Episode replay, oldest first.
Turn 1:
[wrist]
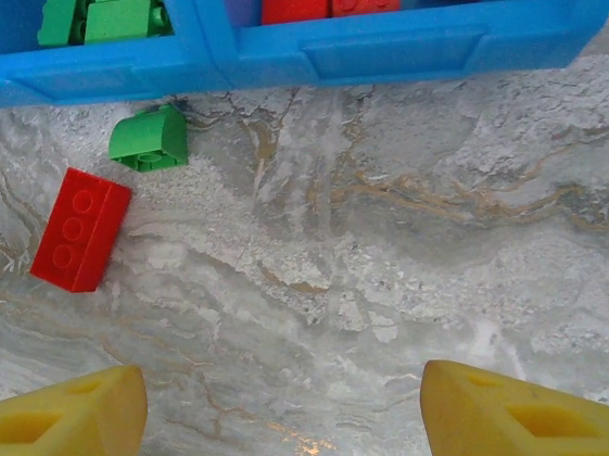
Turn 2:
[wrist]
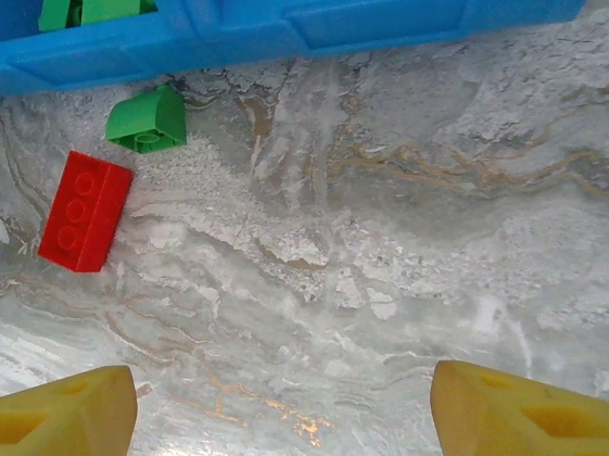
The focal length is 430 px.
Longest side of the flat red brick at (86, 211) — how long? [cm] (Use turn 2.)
6.4
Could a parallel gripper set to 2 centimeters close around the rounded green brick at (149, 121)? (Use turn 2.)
no
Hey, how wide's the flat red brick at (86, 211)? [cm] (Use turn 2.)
3.8
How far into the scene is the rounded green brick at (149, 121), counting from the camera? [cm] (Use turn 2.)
21.8
